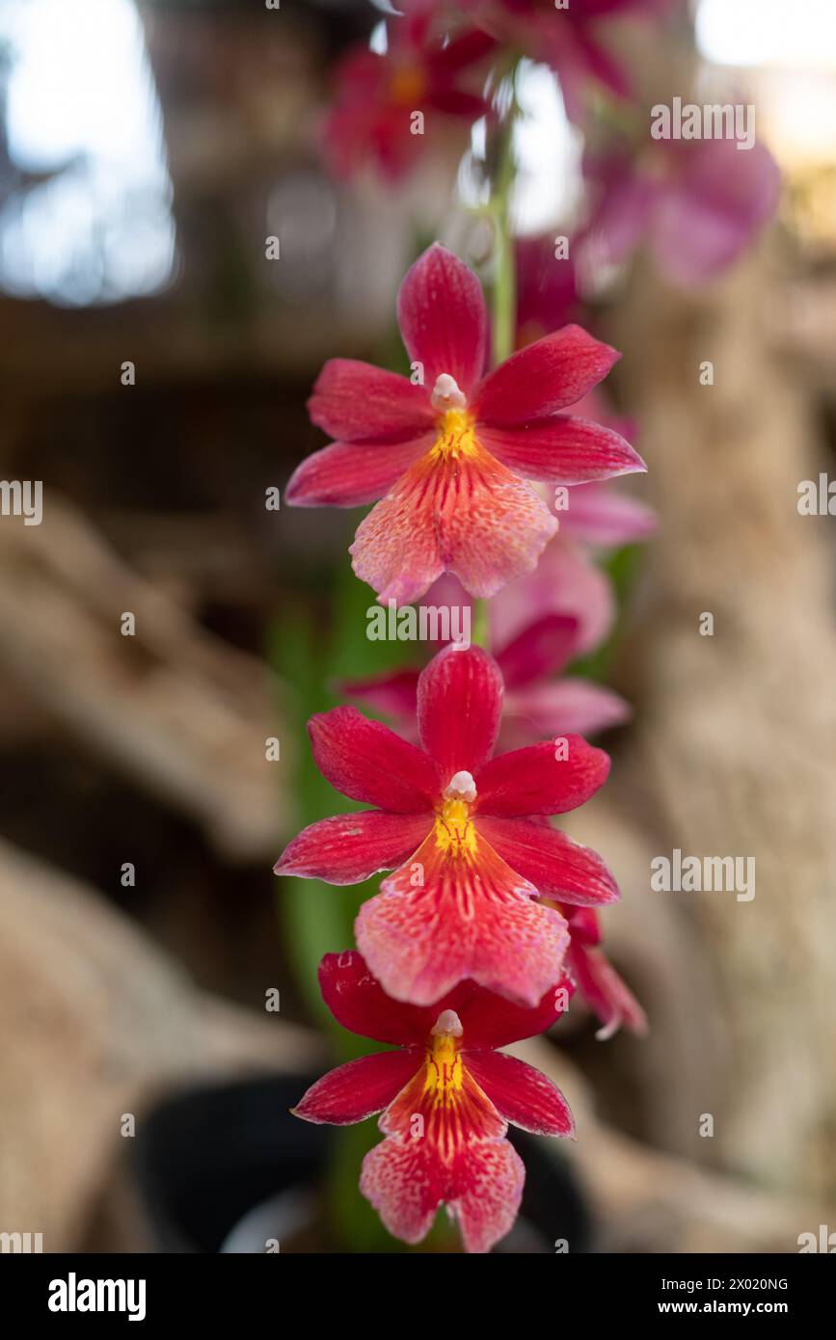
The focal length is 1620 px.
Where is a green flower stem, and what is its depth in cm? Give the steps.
Position in the image: (505, 232)
Edge pixels: (495, 366), (516, 61)
Apparent size = sqrt((516 - 495)**2 + (366 - 61)**2) = 306 px
Real size ~ 5.1 cm
Distance = focal length * real size / apparent size = 1620 * 5.1 / 306 = 27.0 cm
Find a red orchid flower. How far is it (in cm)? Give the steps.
Position in the image: (454, 442)
Edge pixels: (366, 579), (564, 327)
Apparent size = sqrt((564 - 366)**2 + (579 - 327)**2) = 320 px
Real size ~ 4.6 cm
Distance = focal length * real size / apparent size = 1620 * 4.6 / 320 = 23.3 cm
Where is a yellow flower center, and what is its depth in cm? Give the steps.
Position in the image: (444, 1061)
Edge pixels: (441, 1106), (447, 1010)
Apparent size = sqrt((447 - 441)**2 + (1106 - 1010)**2) = 96 px
Real size ~ 1.3 cm
Distance = focal length * real size / apparent size = 1620 * 1.3 / 96 = 21.9 cm
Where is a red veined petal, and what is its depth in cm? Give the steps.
Position in the image: (460, 927)
Edge pixels: (358, 917), (564, 941)
Apparent size = sqrt((564 - 358)**2 + (941 - 917)**2) = 207 px
Real size ~ 2.7 cm
Distance = focal length * real size / apparent size = 1620 * 2.7 / 207 = 21.1 cm
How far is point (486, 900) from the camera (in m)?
0.216
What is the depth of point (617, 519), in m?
0.348
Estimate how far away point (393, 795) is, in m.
0.224
